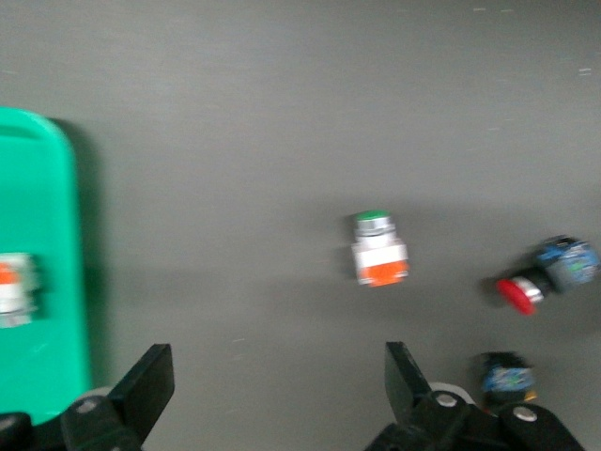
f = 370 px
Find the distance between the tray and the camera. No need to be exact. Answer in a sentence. The z-distance from the camera to the tray is 32 cm.
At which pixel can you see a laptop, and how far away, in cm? I can't find the laptop in this picture.
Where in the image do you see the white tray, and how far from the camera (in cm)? No white tray in view, so I can't say.
